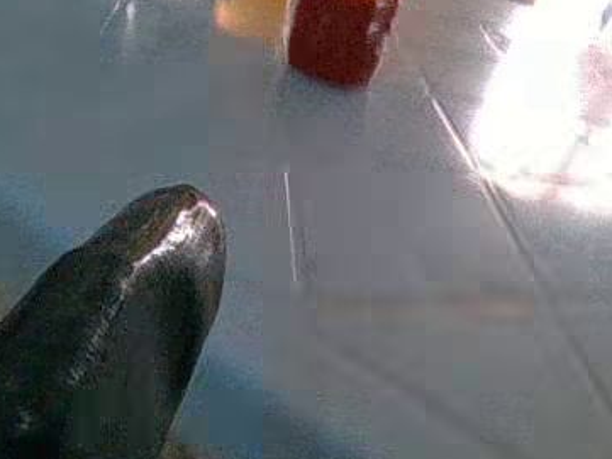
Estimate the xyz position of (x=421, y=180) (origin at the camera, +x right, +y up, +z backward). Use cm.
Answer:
(5.4, 2.3, -32.0)

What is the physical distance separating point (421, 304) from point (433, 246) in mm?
42

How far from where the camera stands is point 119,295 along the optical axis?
0.072m

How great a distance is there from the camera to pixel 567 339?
232 mm

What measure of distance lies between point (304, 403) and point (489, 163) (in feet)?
0.705

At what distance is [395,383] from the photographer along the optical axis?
19.8 centimetres

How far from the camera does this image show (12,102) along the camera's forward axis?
0.984 feet

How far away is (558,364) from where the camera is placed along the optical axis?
21.8cm

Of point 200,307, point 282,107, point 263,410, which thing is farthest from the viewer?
point 282,107

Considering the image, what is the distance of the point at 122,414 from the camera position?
0.237 feet

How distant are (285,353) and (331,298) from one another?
32 mm

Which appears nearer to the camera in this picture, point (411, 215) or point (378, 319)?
point (378, 319)

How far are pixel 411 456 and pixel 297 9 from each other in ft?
1.003

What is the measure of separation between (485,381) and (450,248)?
0.075 meters

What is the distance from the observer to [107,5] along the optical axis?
1.440ft

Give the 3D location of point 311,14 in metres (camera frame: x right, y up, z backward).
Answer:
(0.003, 0.129, -0.405)

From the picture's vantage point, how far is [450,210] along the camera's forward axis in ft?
0.979

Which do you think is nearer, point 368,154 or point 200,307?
point 200,307

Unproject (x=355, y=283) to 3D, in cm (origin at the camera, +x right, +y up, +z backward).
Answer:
(1.7, -1.8, -23.6)

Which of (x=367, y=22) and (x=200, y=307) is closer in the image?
(x=200, y=307)

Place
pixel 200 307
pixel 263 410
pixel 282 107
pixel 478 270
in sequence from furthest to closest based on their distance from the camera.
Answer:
pixel 282 107 → pixel 478 270 → pixel 263 410 → pixel 200 307

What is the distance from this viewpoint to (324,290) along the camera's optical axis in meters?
0.229
